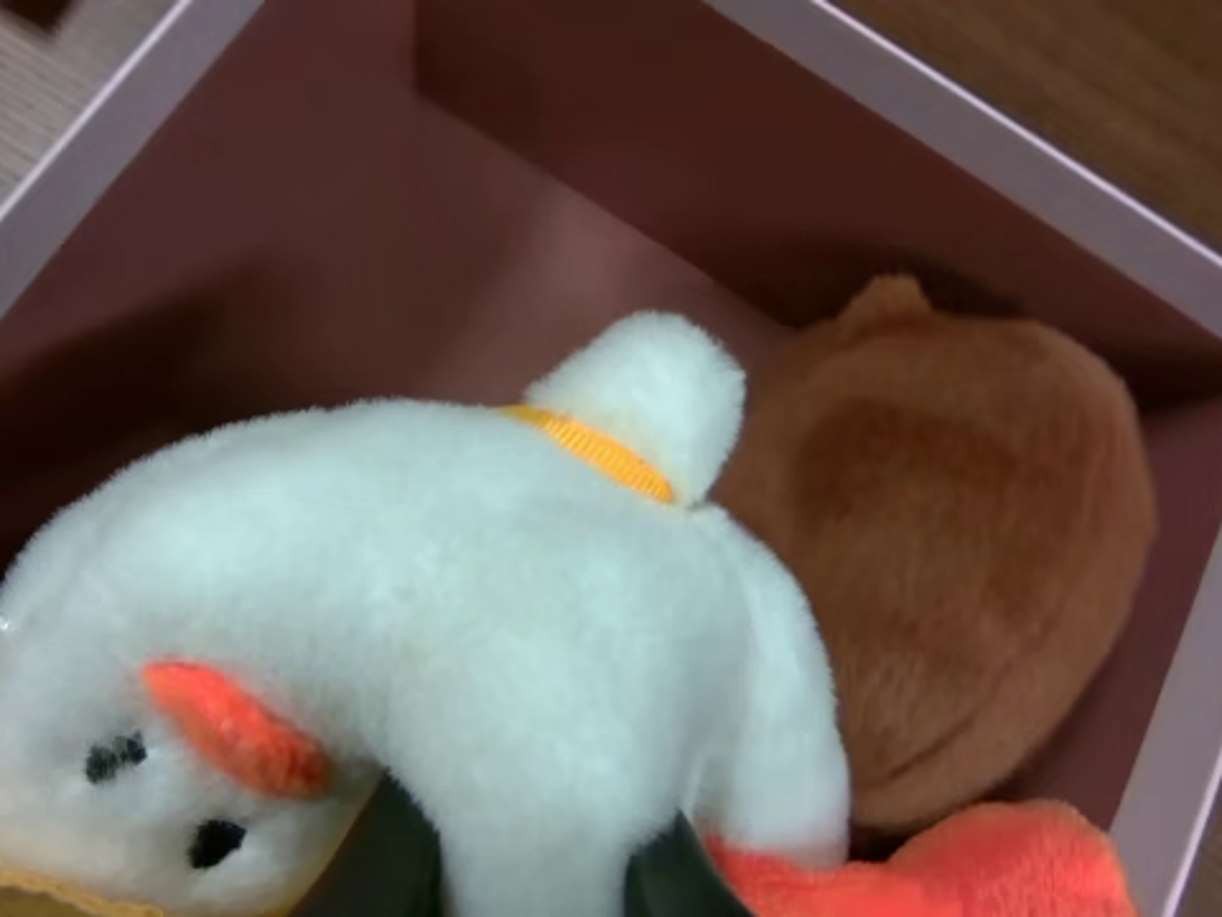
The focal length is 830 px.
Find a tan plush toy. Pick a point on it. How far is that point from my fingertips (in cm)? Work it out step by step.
Where the fingertips would meet: pixel (540, 759), depth ≈ 9.5 cm
Tan plush toy: pixel (938, 480), depth ≈ 13.4 cm
Ahead = object depth - fingertip depth = 13.4 - 9.5 = 3.9 cm
Right of the fingertips ≈ 6.5 cm
Down from the fingertips ≈ -3.1 cm
Straight-line distance = sqrt(ahead^2 + right^2 + down^2) = sqrt(3.9^2 + 6.5^2 + (-3.1)^2) = 8.2 cm
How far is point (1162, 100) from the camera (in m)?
0.259
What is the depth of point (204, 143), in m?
0.143
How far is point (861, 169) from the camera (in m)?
0.155
